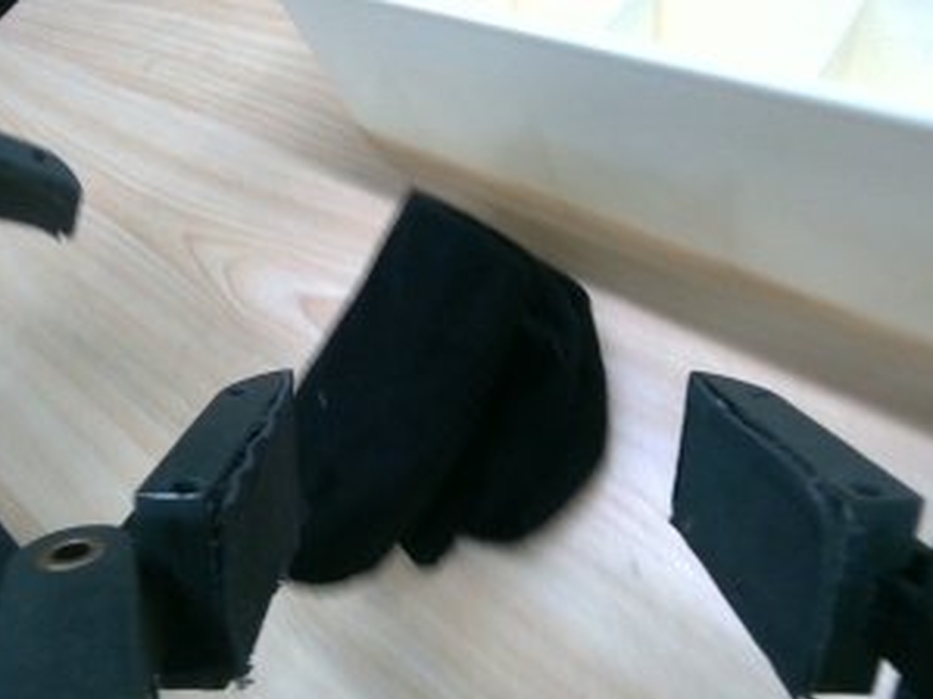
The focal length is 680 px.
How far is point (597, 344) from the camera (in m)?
0.201
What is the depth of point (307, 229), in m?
0.261
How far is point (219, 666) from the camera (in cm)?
7.2
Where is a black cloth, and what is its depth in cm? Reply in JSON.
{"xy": [450, 394], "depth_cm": 19.0}
